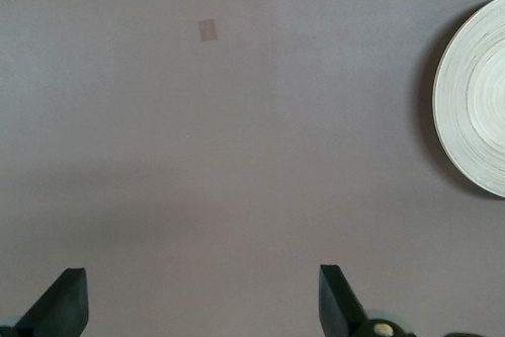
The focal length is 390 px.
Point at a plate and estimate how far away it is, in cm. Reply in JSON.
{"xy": [493, 76], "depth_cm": 55.4}
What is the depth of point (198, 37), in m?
0.566
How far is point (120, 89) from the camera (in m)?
0.573
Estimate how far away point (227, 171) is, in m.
0.581
